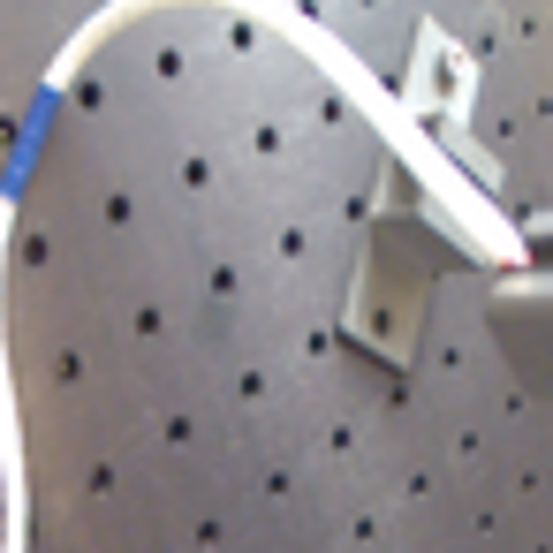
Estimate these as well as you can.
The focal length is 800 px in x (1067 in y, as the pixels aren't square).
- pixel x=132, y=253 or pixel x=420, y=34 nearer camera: pixel x=132, y=253
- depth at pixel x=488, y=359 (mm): 273
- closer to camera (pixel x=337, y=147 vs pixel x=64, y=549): pixel x=64, y=549
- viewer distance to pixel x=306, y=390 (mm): 235
